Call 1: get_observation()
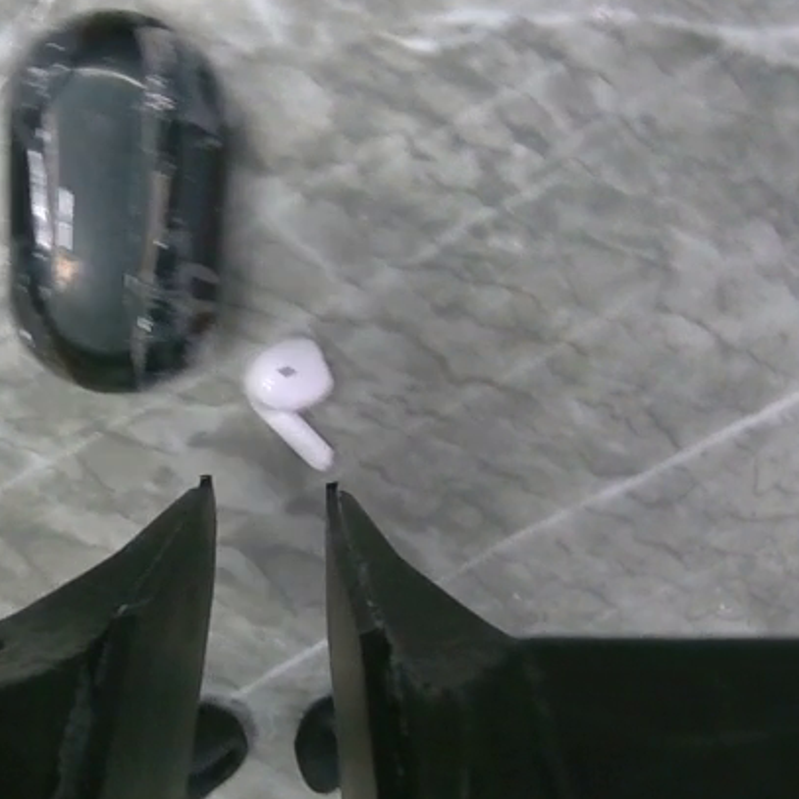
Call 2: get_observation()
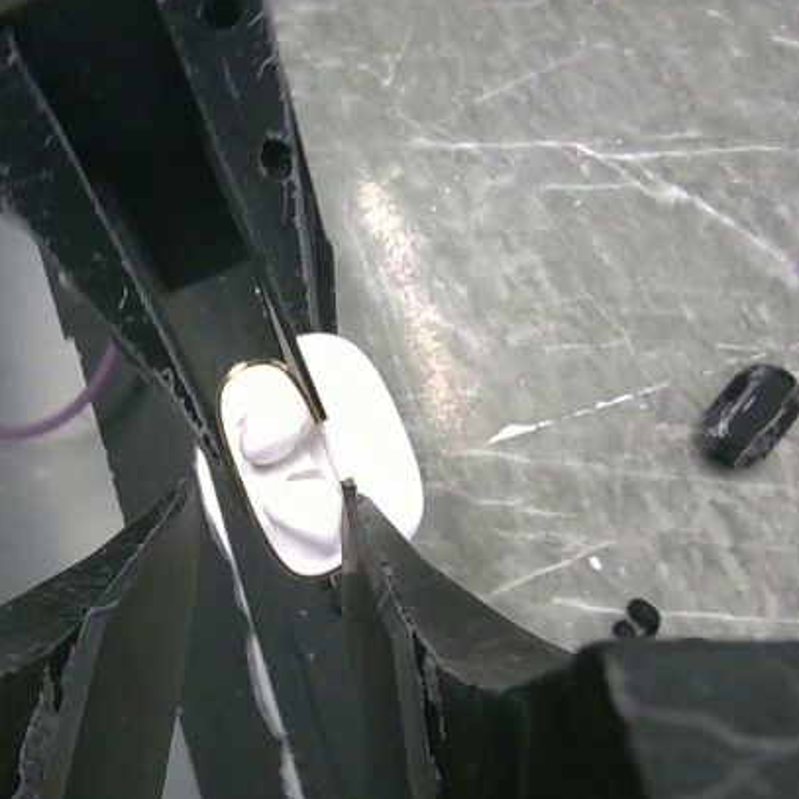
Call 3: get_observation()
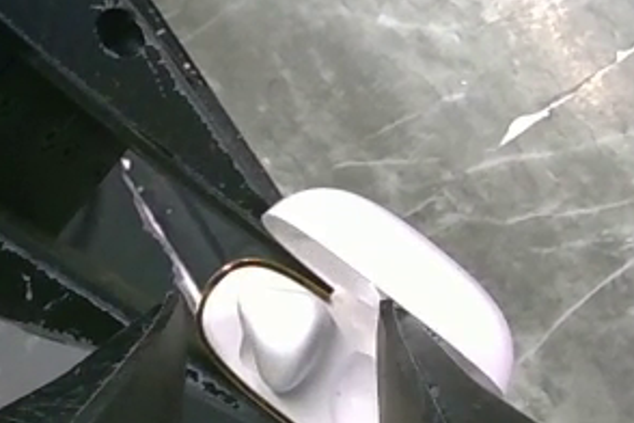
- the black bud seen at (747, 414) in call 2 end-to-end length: 7 cm
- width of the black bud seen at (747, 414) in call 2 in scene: 4 cm
